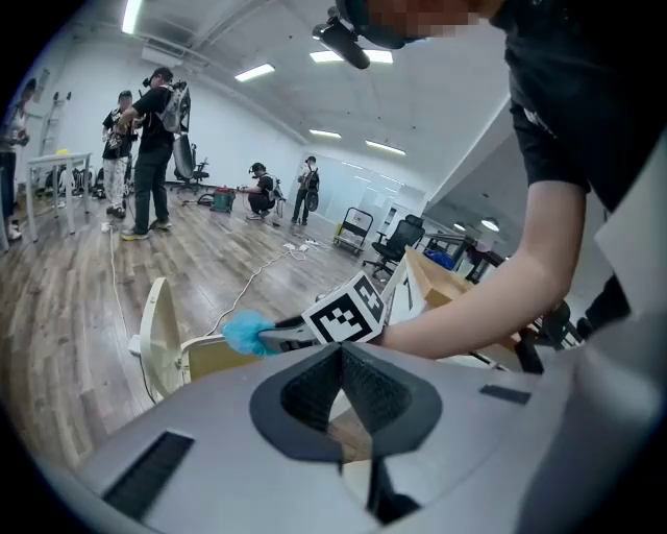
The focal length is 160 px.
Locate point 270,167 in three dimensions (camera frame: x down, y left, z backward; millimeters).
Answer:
(-3566, 2377, -4948)

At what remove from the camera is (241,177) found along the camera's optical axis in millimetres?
4338

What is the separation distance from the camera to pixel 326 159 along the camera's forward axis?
17.785 feet

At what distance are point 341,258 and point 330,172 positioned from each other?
4.520 m

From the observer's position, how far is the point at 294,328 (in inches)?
9.22

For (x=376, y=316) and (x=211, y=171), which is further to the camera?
(x=211, y=171)

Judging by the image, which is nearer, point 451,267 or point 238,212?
point 451,267

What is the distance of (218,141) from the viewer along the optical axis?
310.6 centimetres

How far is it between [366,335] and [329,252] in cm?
247.3

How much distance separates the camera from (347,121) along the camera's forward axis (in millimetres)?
4109

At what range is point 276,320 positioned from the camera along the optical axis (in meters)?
0.974

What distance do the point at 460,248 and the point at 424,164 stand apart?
5.168 m

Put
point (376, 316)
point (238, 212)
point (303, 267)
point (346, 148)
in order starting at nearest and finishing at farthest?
1. point (376, 316)
2. point (303, 267)
3. point (238, 212)
4. point (346, 148)

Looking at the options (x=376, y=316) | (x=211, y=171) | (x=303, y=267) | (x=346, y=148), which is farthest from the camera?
(x=346, y=148)

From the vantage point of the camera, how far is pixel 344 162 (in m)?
5.257

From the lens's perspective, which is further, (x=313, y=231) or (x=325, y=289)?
(x=313, y=231)

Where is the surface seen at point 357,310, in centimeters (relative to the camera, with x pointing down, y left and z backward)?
(5.2, -2.6, -17.8)

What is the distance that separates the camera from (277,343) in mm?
221

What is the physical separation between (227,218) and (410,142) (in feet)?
17.420

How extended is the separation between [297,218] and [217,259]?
8.531 ft

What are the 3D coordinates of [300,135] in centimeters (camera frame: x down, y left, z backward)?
(-484.9, 130.6, -479.8)

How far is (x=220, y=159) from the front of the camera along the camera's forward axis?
3471 millimetres

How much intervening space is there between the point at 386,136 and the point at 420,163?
1462mm
